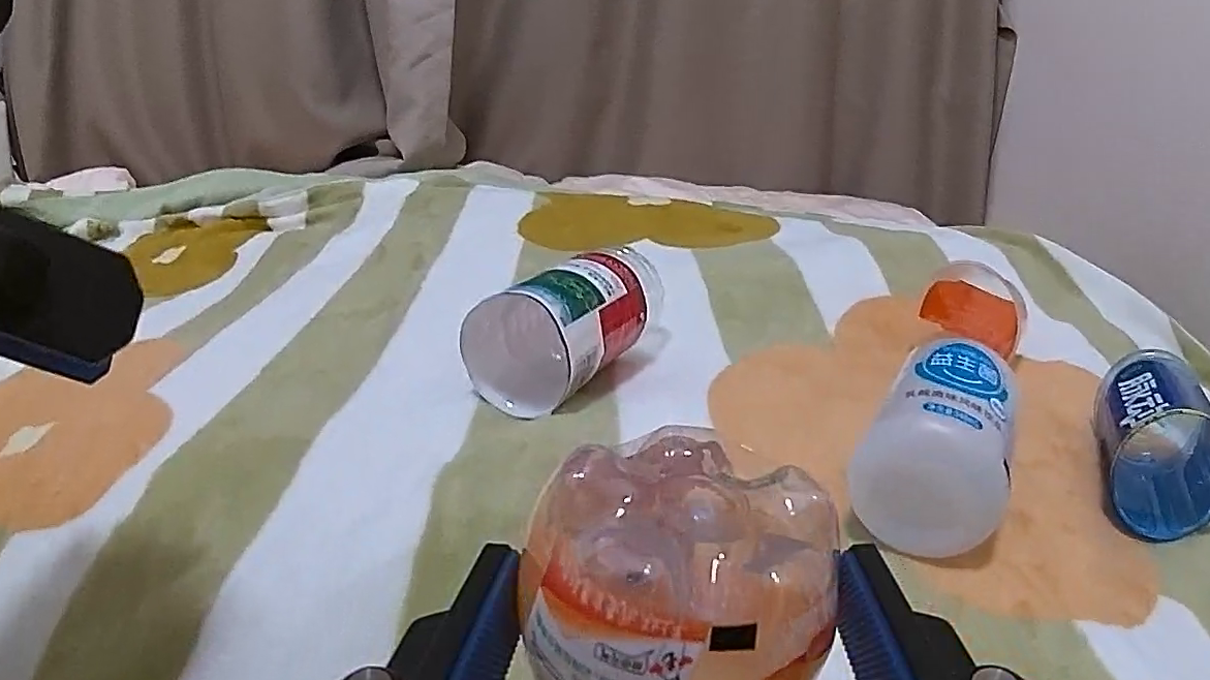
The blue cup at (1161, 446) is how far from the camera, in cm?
21.0
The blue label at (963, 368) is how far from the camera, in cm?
22.0
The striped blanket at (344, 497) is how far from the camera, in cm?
22.2
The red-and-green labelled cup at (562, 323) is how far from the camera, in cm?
27.5
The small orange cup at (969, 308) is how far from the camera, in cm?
35.9
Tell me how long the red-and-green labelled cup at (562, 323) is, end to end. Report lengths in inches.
4.4
